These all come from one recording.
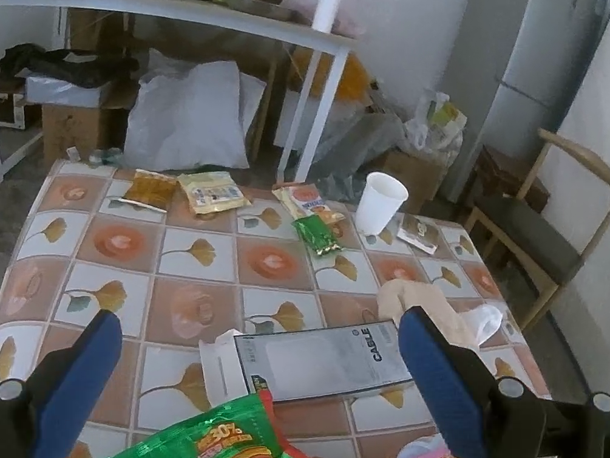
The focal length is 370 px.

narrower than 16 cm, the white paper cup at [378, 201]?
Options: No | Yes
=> Yes
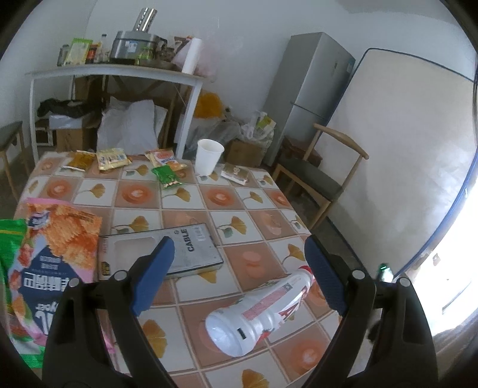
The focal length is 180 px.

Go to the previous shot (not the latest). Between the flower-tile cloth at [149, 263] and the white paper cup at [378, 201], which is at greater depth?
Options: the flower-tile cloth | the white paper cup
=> the white paper cup
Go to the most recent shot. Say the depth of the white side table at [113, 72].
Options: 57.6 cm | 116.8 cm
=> 57.6 cm
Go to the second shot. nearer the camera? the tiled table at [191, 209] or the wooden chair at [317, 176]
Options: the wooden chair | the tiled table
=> the tiled table
